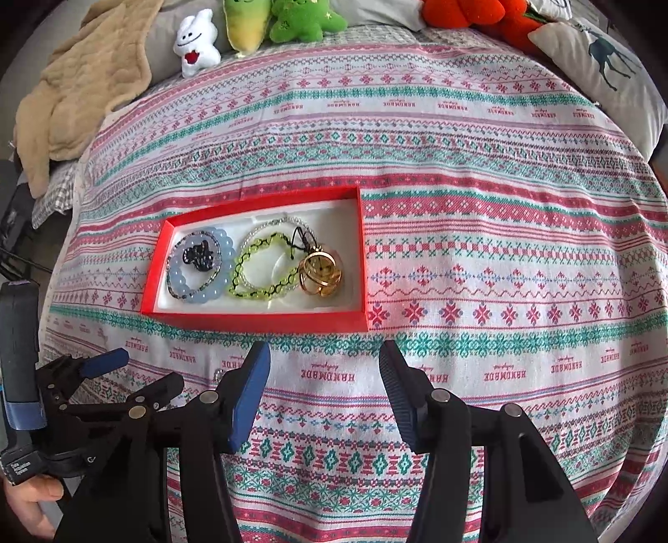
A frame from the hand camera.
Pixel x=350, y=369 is 0mm above the bed.
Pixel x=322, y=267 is 34mm above the bed.
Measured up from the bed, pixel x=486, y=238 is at 0mm.
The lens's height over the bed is 191mm.
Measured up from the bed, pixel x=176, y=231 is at 26mm.
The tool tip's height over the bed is 58mm.
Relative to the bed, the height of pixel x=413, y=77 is 15mm.
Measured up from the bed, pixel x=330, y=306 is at 33mm.
